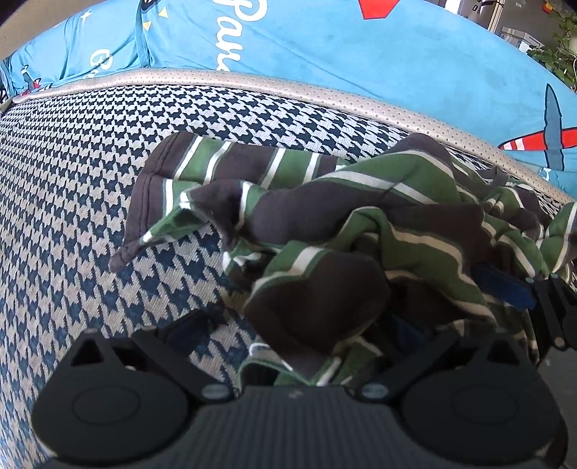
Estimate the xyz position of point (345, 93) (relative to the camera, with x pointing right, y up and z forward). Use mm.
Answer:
(61, 188, 281)

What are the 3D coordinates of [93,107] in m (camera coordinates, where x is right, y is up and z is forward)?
(-0.300, 0.211, 0.273)

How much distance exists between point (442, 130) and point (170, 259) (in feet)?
1.064

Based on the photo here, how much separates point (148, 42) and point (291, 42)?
23.2 cm

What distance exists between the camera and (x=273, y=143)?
23.2 cm

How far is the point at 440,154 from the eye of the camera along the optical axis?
187 mm

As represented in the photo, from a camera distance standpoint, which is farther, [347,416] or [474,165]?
[474,165]

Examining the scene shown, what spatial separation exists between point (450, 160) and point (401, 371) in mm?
202

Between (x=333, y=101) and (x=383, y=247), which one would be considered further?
(x=333, y=101)

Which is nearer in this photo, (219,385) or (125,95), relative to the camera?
(219,385)

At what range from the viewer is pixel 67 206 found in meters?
0.187

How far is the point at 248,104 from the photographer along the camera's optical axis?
10.53 inches

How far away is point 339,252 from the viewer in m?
0.119

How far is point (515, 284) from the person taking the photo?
0.138m

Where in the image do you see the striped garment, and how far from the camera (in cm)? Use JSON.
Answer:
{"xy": [325, 216], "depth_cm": 15.2}

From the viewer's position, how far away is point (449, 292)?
0.475 feet

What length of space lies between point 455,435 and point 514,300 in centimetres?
15.6

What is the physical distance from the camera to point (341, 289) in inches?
4.41
